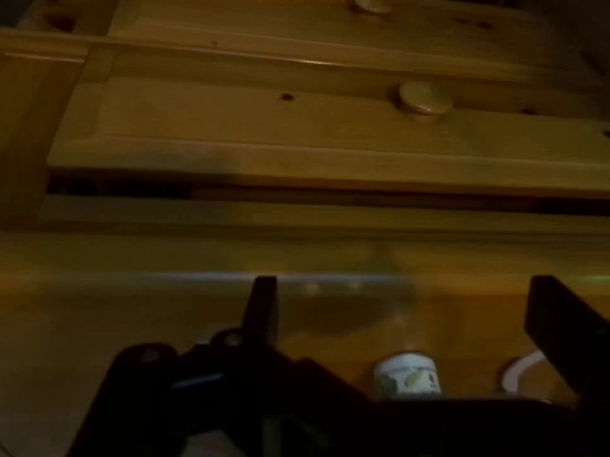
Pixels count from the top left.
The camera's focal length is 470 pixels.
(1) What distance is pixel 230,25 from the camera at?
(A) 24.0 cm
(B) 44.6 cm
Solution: B
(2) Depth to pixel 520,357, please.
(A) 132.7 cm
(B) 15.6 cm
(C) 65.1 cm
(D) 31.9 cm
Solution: D
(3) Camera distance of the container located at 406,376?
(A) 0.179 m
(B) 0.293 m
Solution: B
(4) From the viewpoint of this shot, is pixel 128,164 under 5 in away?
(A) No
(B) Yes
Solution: A
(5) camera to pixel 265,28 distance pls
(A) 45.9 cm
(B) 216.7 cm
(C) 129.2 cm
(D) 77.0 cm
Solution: A
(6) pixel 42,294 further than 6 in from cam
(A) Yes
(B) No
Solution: A
